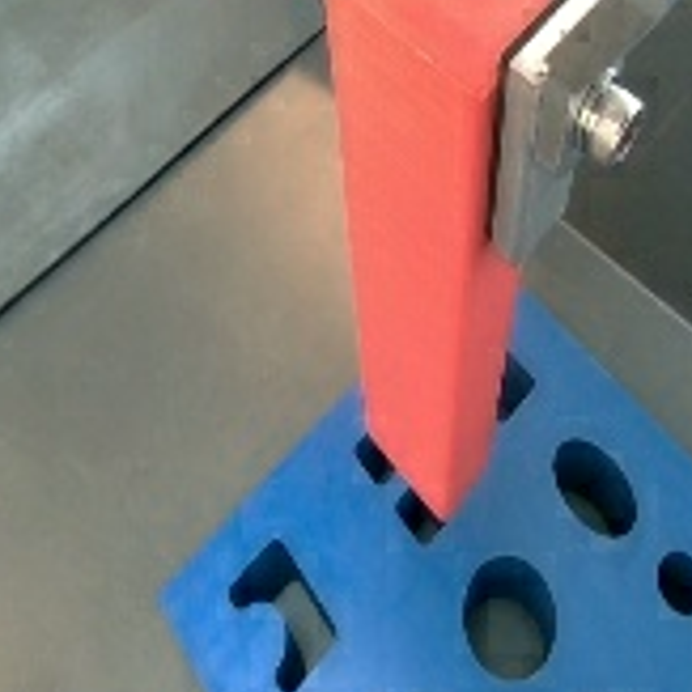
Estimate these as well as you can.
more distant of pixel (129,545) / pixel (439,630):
Pixel (129,545)
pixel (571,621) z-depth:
30.7 cm
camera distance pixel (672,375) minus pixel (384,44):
27.8 cm
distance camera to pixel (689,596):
31.9 cm
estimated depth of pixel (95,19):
50.1 cm
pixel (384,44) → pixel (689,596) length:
29.0 cm
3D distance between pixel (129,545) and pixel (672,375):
33.8 cm
